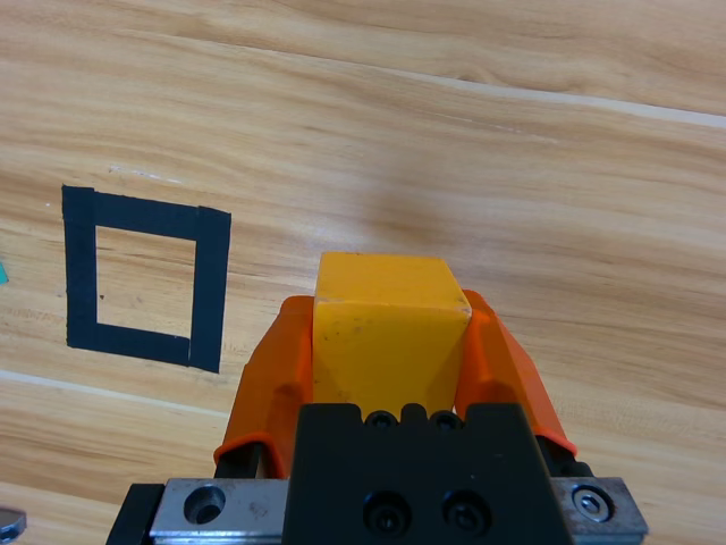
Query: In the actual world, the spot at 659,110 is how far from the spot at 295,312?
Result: about 8 in
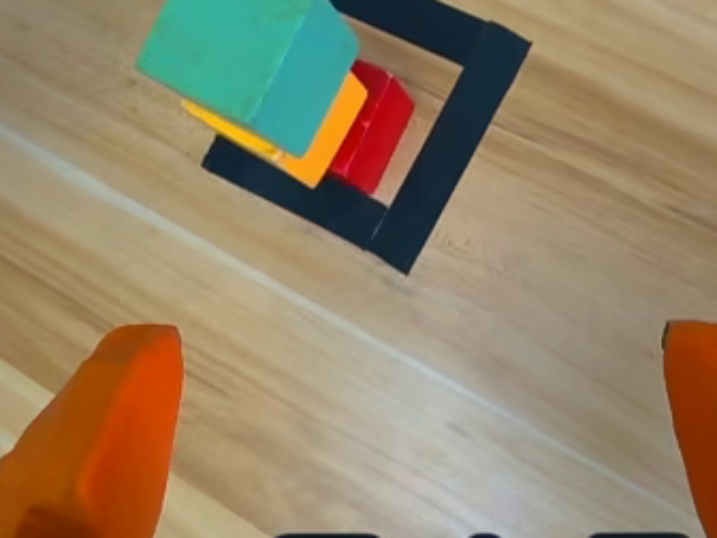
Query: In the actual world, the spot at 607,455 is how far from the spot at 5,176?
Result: about 11 in
